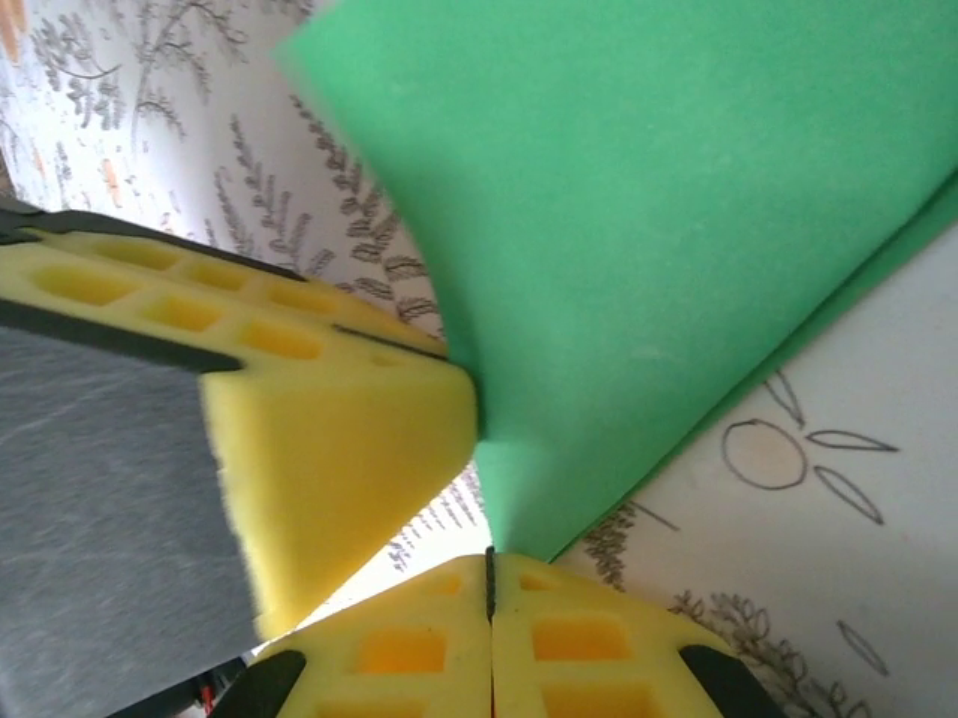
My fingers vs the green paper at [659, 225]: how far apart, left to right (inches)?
Right: 0.7 inches
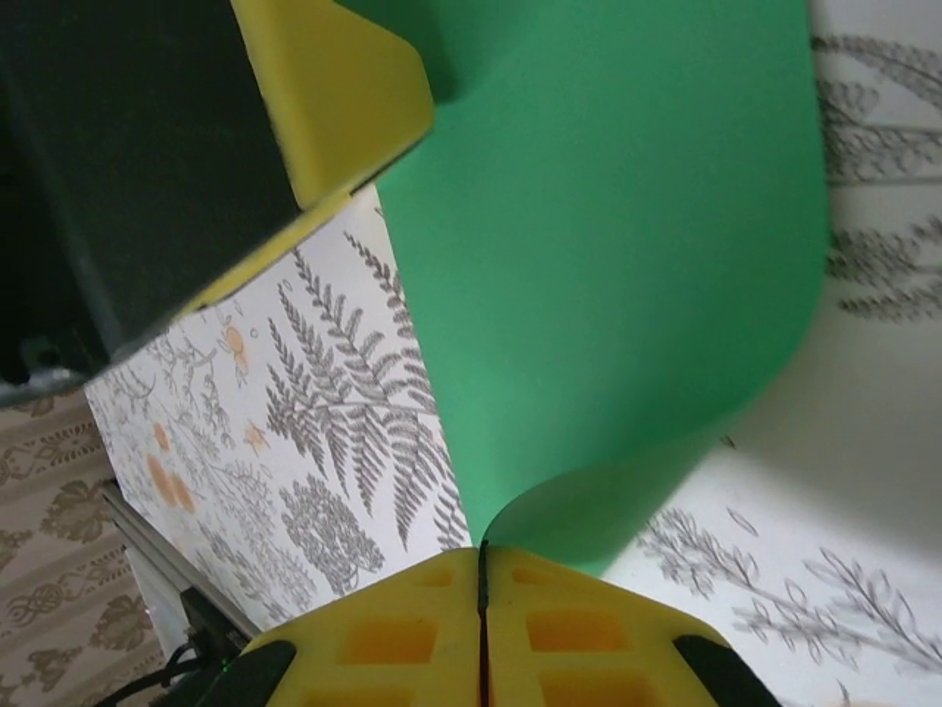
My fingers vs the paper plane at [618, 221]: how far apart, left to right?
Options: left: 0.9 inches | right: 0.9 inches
right: 0.9 inches
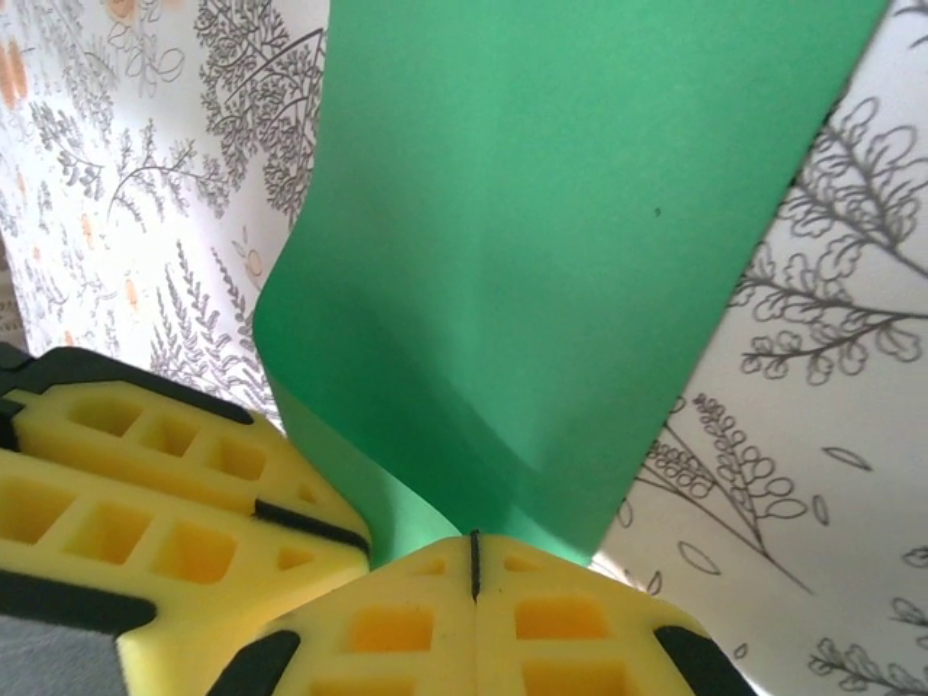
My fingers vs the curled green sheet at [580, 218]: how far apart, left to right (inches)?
Right: 0.6 inches
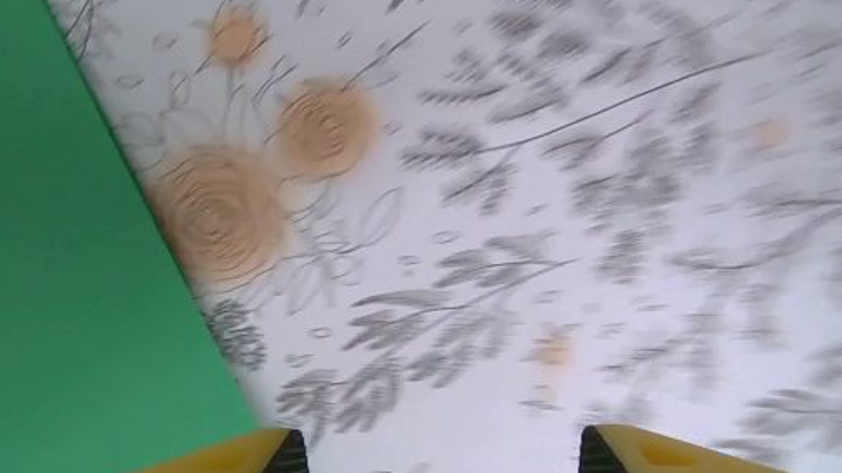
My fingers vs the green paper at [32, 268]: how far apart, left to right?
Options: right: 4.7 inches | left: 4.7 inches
left: 4.7 inches
